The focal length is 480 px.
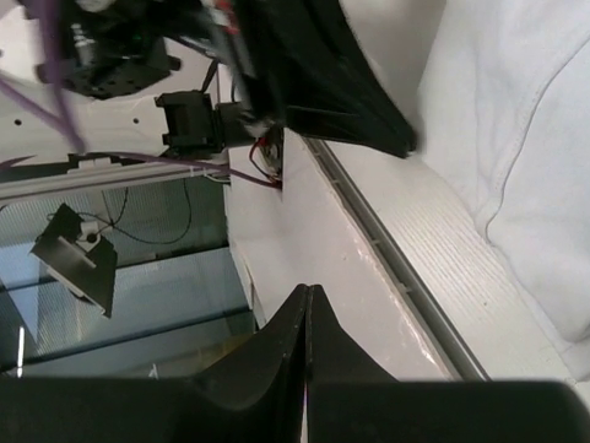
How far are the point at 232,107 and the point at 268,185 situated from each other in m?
0.119

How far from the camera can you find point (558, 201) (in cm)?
21.6

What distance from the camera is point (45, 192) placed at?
38.23 inches

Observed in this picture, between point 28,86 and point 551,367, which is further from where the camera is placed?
point 28,86

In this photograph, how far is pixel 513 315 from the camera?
258mm

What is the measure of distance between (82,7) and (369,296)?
307mm

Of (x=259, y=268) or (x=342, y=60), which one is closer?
(x=342, y=60)

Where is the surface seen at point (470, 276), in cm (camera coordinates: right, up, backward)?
(11.0, -3.4, -29.2)

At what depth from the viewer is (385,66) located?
0.346 metres

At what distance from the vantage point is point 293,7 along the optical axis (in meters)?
0.248

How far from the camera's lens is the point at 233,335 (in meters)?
4.765

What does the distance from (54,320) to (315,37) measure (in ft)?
14.943

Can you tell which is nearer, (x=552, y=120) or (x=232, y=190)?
(x=552, y=120)

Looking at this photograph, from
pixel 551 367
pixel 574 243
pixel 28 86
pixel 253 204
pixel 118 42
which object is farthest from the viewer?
pixel 253 204

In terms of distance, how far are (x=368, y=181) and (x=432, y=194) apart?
0.097 meters

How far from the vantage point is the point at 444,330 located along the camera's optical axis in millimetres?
336

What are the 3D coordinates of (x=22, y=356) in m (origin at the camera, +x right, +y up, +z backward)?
(-2.347, -1.169, -4.241)

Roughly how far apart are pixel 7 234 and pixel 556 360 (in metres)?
4.285

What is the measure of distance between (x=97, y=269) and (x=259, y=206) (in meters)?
0.489

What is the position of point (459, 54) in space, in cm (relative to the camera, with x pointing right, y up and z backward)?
(9.2, 9.4, -26.7)

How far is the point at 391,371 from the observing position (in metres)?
0.415

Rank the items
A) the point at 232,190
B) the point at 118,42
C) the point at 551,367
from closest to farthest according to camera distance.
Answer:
the point at 551,367 → the point at 118,42 → the point at 232,190

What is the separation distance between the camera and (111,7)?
0.913 ft
